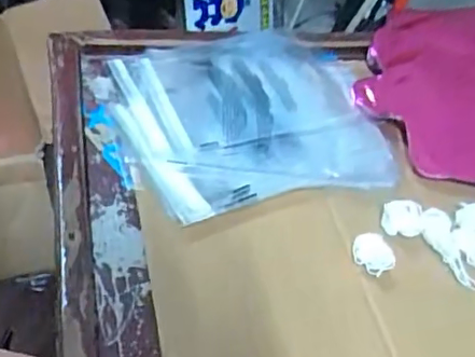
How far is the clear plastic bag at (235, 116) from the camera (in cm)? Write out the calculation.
Edges: (114, 122), (353, 78)
Actual size ≈ 19.7 cm
Size in pixels = √((353 - 114)² + (122 - 78)²) = 243 px
Focal length ≈ 620 px
Depth = focal length · actual size / size in pixels = 620 · 19.7 / 243 = 50.3 cm
